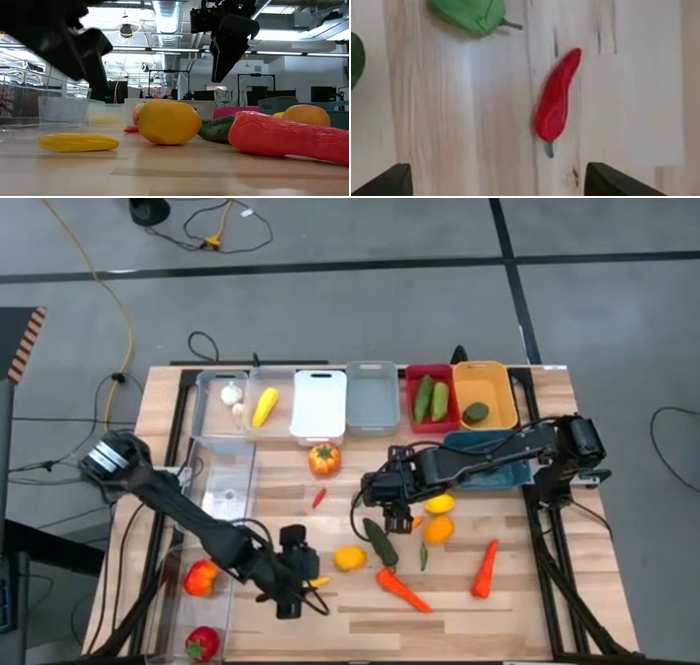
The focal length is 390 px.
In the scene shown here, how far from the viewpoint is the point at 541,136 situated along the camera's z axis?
0.217m

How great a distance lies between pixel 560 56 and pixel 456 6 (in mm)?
69

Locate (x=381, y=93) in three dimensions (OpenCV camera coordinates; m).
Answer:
(-0.075, -0.002, 0.194)

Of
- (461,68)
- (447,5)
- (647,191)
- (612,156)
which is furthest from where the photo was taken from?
(612,156)

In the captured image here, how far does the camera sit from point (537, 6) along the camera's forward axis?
222 mm

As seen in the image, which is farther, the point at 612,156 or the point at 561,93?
the point at 612,156

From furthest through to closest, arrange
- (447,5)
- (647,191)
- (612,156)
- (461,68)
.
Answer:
1. (612,156)
2. (461,68)
3. (447,5)
4. (647,191)

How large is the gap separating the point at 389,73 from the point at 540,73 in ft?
0.272

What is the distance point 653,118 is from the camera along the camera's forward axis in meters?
0.249

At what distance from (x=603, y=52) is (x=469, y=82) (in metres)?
0.081

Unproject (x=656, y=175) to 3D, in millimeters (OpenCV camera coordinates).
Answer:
(79, 47, 251)

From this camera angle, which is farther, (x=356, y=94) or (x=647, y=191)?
(x=356, y=94)

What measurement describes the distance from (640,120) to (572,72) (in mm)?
56

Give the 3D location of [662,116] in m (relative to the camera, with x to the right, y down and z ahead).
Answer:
(0.081, 0.012, 0.251)

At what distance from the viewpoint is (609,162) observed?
24.0 centimetres

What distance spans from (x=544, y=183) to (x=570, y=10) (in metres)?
0.099

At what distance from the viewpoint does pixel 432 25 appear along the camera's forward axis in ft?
0.664

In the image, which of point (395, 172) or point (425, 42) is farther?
point (425, 42)

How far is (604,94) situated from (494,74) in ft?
0.223

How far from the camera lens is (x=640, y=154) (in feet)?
0.810

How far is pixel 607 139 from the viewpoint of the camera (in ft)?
0.785

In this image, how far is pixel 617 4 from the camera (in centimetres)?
23.9

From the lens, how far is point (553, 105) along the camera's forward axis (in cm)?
21.7
